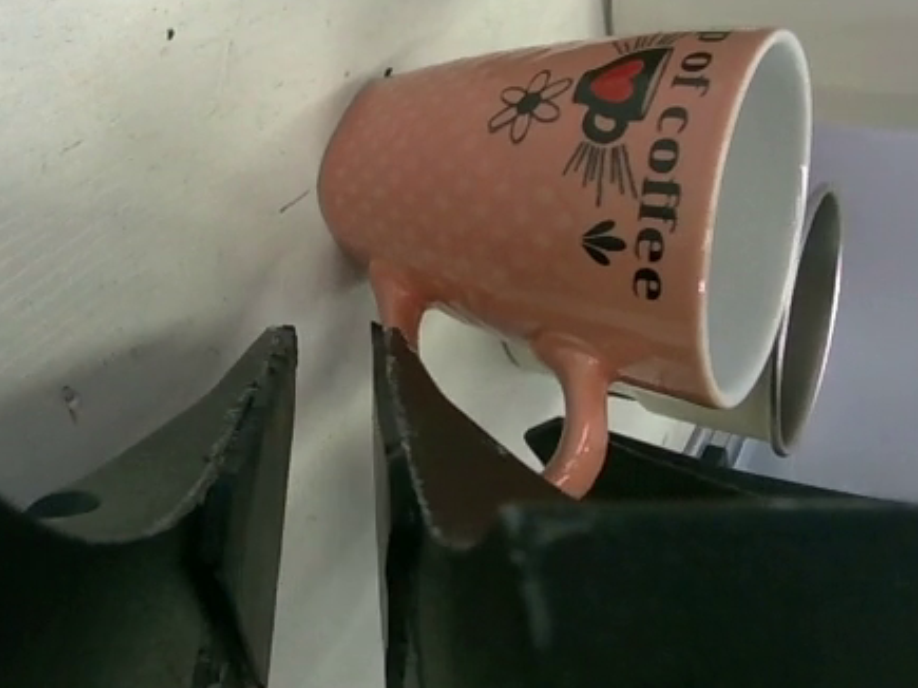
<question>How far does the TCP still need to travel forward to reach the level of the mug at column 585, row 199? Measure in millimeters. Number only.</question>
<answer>15</answer>
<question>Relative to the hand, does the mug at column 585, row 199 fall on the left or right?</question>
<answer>right</answer>
